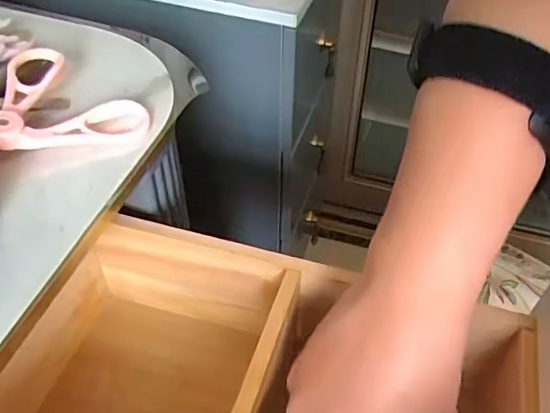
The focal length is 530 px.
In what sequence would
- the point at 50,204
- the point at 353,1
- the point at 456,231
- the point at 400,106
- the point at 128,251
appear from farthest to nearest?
the point at 400,106 → the point at 353,1 → the point at 128,251 → the point at 50,204 → the point at 456,231

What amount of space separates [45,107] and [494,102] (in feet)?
0.800

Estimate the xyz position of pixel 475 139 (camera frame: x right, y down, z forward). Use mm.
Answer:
(76, -25, 196)

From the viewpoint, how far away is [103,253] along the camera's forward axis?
0.337m

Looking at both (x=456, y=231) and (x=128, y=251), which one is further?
(x=128, y=251)

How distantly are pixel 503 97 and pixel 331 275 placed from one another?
0.135 meters

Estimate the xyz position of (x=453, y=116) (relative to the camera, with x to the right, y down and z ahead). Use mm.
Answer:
(67, -34, 196)

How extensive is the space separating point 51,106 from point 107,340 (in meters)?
0.145

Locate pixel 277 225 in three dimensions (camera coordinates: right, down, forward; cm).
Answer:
(0.5, 2.9, 79.1)

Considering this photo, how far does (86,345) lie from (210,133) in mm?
400

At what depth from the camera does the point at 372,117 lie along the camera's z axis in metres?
1.032

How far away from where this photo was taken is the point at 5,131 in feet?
0.916

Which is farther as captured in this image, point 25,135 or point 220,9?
point 220,9

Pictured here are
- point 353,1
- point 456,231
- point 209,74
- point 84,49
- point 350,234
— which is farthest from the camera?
point 350,234

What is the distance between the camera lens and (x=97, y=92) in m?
0.332

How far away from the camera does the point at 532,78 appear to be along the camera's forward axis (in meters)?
0.190

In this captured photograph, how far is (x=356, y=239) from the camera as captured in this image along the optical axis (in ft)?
3.772

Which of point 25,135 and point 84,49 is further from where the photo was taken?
point 84,49

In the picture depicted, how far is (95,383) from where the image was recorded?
325 millimetres

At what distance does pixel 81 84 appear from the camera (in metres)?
0.331

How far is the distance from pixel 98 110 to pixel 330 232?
87.5 centimetres

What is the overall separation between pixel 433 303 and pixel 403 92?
0.824 metres

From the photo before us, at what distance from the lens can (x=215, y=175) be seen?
74.8 centimetres
